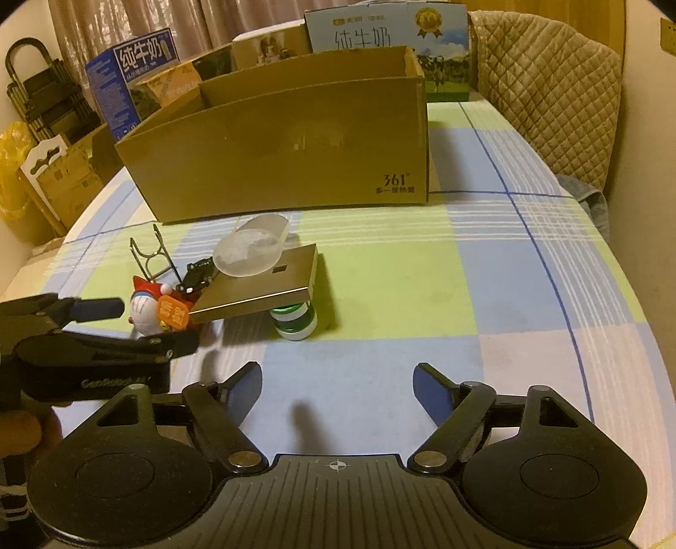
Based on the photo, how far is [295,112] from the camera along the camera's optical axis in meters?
0.231

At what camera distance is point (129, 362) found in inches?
5.12

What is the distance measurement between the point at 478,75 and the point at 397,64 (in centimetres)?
28.4

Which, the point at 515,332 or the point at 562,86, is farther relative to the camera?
the point at 562,86

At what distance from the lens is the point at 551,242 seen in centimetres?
23.6

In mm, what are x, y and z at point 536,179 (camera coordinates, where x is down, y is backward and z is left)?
(-132, -298, -232)

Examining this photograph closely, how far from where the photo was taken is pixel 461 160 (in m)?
0.339

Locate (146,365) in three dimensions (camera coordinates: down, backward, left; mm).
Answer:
(37, -139, 99)

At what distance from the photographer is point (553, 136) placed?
536 mm

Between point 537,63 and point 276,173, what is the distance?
0.613m

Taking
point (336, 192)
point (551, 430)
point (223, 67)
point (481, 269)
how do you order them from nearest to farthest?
1. point (551, 430)
2. point (481, 269)
3. point (336, 192)
4. point (223, 67)

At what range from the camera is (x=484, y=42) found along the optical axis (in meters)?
0.421

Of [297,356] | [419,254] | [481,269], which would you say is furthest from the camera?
[419,254]

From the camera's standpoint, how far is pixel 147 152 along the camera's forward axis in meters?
0.271

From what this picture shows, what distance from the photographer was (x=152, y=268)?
30.7cm

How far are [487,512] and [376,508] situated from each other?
20 mm

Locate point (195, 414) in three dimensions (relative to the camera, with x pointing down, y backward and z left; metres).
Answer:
(0.032, -0.073, 0.037)

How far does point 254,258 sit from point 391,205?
0.488 ft

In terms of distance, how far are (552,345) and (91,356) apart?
0.273m

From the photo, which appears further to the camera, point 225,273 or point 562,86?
point 562,86

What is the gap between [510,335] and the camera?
0.190m

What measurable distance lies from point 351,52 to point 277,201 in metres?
0.246

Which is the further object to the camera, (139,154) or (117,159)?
(117,159)
